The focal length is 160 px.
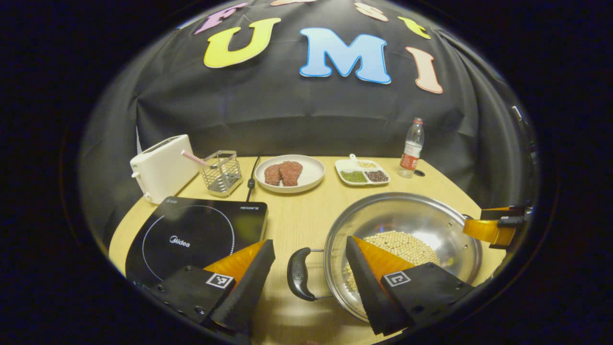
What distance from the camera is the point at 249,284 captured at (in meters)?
0.070

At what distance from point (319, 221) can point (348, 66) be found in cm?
61.9

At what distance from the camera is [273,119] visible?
1.778ft

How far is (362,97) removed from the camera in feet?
1.631

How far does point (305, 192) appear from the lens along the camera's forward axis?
40.7 centimetres

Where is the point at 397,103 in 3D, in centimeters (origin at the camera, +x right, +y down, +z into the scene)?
(38.5, -34.4, 49.6)

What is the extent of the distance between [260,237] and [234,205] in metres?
0.102

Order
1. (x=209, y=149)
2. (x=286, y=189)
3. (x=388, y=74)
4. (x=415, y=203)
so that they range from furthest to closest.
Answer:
(x=209, y=149), (x=388, y=74), (x=286, y=189), (x=415, y=203)

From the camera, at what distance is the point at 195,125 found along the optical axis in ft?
1.707

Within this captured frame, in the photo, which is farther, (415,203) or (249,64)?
(249,64)

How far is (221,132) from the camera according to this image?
554mm

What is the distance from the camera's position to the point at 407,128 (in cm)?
54.5

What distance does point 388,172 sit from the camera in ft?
1.643

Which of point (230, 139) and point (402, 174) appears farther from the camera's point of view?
point (230, 139)

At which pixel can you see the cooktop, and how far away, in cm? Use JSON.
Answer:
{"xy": [192, 237], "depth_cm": 18.5}

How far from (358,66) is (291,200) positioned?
2.011 feet

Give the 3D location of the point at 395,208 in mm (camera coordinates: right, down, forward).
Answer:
(174, 73, 255)

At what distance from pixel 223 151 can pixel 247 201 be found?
0.784 feet
